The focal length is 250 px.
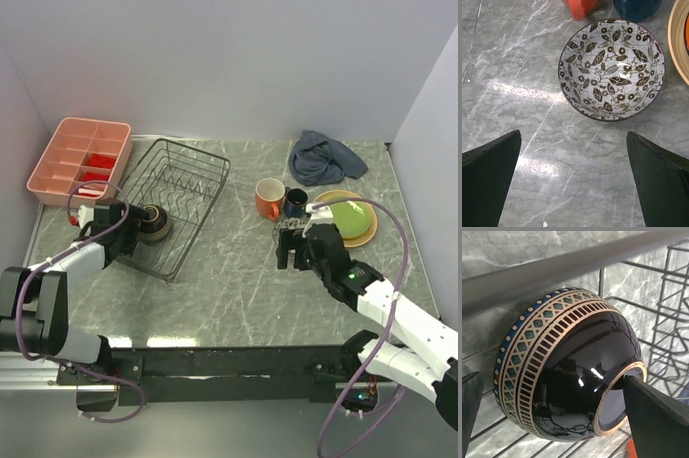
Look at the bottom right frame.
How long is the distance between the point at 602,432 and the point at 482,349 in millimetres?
98

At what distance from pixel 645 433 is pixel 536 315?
86 mm

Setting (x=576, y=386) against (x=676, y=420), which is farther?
(x=576, y=386)

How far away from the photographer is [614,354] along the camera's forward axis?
144 mm

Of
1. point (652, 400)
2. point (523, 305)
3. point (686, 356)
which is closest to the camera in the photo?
point (652, 400)

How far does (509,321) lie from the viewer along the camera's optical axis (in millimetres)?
176

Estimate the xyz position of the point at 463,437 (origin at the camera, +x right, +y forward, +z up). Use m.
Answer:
(-0.056, 0.117, -0.046)

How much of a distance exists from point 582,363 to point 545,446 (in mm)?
168

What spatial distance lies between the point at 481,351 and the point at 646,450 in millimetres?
120

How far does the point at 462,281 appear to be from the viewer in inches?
5.51

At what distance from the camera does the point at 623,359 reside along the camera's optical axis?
0.147 meters

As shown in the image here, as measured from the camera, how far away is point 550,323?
0.140 m

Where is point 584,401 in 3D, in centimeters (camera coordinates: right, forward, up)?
(0.5, 13.6, -3.1)

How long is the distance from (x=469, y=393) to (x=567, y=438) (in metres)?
0.067

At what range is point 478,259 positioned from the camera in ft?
0.474

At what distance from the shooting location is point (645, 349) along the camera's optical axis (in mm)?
360

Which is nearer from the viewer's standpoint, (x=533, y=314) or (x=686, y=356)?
(x=533, y=314)

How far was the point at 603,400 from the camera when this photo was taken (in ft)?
0.459

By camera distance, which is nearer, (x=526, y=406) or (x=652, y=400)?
(x=652, y=400)

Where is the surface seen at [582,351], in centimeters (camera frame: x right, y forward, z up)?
(0.3, 13.6, -0.4)

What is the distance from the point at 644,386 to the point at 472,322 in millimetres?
111

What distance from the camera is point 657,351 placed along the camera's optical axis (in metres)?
0.394

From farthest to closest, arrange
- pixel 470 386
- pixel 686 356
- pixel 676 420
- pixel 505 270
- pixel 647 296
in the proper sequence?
1. pixel 686 356
2. pixel 647 296
3. pixel 505 270
4. pixel 470 386
5. pixel 676 420
